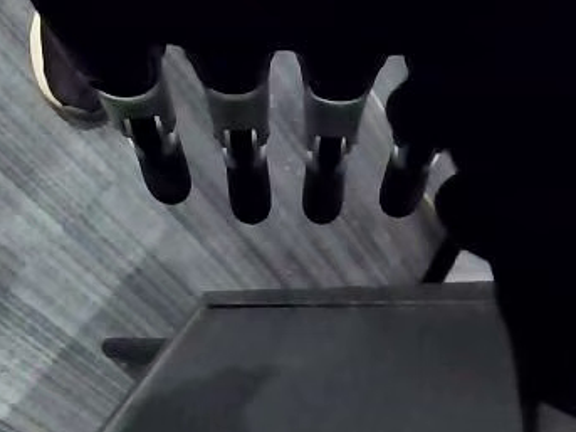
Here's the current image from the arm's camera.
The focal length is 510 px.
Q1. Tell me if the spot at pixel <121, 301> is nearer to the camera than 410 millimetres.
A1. Nope

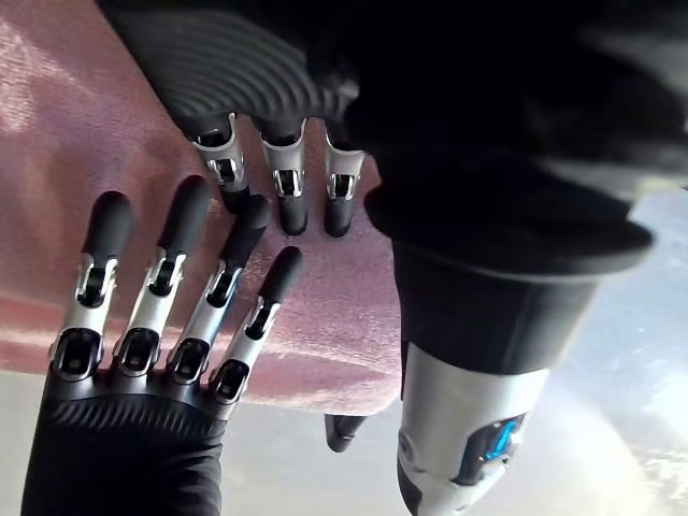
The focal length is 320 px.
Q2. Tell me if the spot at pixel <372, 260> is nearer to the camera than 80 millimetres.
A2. Nope

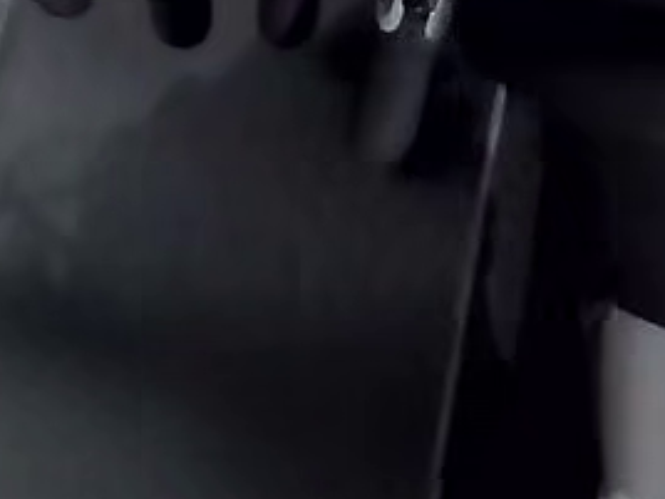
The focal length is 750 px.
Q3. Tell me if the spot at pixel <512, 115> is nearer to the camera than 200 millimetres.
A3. Yep

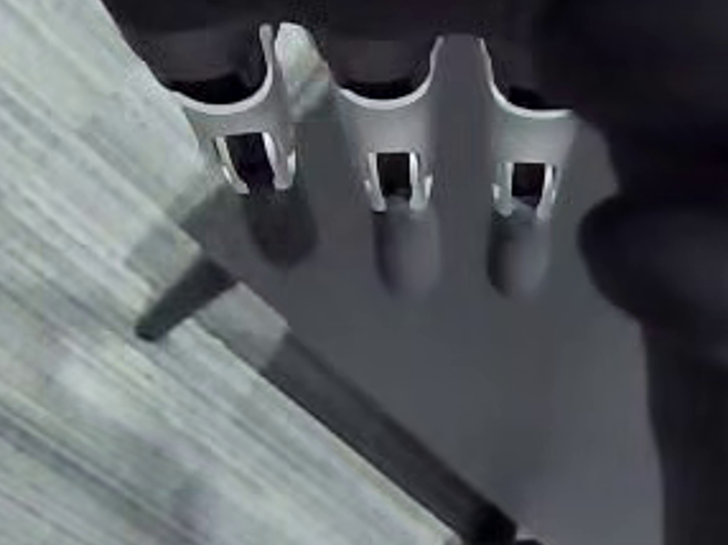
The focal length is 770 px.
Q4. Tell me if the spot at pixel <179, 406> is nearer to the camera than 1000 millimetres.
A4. Yep

